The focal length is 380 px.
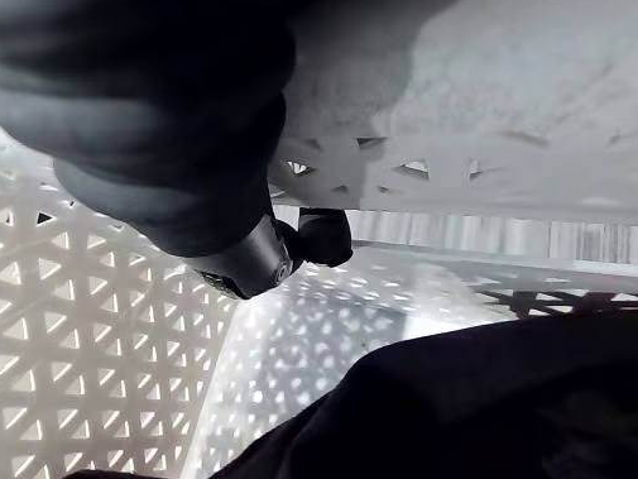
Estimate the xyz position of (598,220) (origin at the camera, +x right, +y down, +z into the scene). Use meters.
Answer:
(0.069, -0.005, 0.091)

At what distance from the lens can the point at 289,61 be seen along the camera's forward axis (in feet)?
0.22

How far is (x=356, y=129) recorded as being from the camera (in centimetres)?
7.7

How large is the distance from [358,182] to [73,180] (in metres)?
0.06

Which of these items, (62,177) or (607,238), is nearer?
(62,177)

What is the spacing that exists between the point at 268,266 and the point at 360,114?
0.141ft

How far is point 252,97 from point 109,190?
0.093 feet

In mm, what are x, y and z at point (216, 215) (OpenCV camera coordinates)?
(-18, -4, 69)

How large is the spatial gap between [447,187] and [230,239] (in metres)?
0.05

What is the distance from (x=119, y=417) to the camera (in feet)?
0.71

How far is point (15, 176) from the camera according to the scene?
0.10 meters

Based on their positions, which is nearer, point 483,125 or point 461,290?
point 483,125

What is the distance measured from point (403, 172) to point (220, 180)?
1.64 inches

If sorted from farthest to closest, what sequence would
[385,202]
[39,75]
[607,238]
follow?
[607,238]
[385,202]
[39,75]

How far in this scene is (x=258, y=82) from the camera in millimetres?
62

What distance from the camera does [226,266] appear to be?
0.09m

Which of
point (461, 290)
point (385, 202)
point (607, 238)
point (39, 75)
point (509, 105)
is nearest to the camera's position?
point (39, 75)

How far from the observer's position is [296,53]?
0.07 meters

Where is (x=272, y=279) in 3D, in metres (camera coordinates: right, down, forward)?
(-0.012, 0.011, 0.103)

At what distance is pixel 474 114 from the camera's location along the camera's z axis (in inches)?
2.74

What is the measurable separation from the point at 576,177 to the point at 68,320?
175 millimetres

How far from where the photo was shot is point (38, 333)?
142 millimetres

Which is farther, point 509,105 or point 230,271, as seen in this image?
point 230,271
